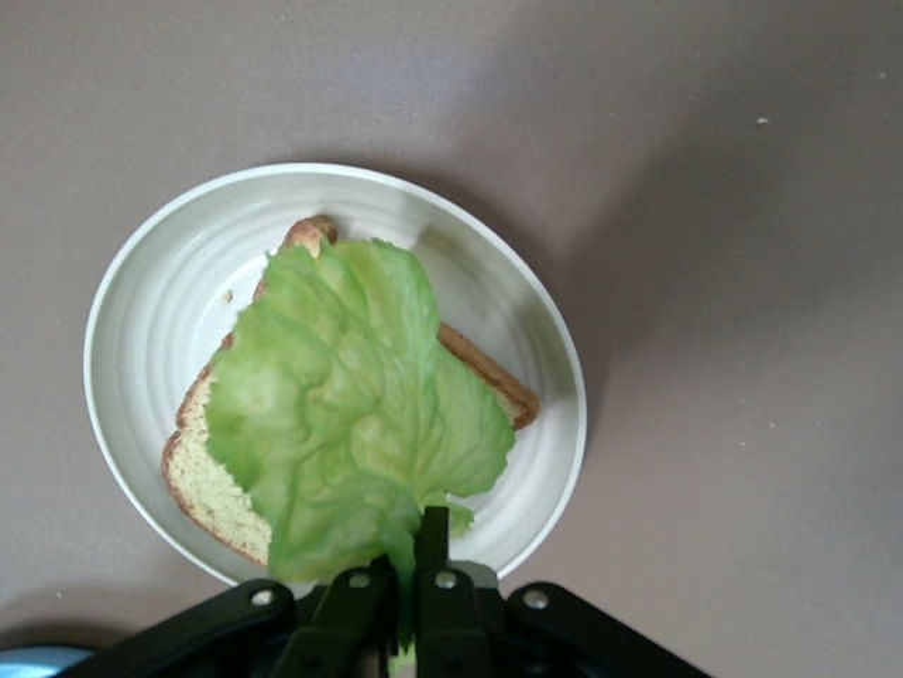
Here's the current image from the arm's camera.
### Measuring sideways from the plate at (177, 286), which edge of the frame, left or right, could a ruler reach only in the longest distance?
right

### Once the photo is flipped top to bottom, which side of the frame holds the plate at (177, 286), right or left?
left

